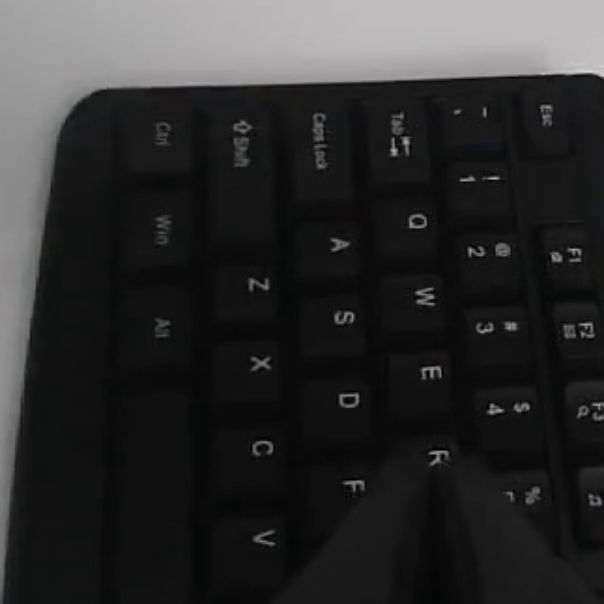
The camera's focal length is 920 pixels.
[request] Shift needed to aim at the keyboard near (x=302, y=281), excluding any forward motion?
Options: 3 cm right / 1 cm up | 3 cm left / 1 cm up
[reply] 3 cm left / 1 cm up
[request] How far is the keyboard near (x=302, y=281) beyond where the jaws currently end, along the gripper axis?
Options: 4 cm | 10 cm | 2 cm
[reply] 10 cm
